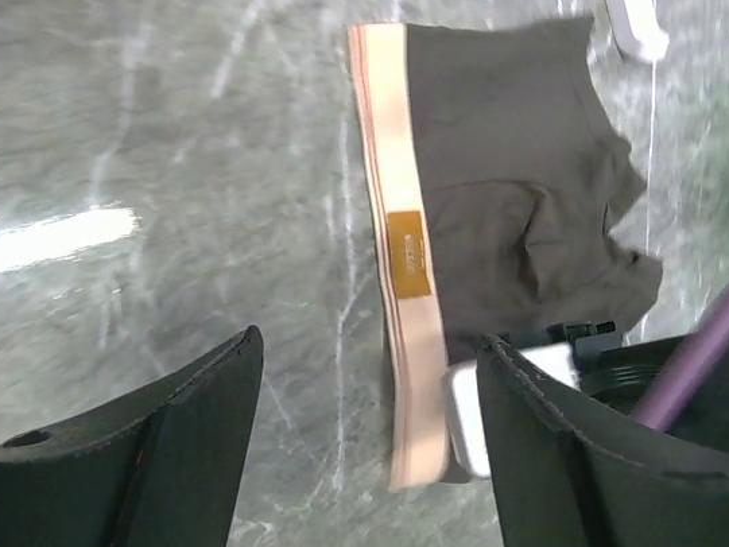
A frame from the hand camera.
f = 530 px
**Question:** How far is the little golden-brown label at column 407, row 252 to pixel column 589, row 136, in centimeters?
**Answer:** 19.8 cm

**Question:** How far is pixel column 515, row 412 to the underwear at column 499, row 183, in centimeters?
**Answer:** 30.5 cm

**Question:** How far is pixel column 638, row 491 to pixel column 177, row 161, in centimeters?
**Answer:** 28.7 cm

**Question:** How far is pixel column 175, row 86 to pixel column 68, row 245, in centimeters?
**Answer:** 10.2 cm

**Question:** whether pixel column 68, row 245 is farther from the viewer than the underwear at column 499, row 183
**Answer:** nope

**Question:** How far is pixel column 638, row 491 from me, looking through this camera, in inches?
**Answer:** 2.0 in

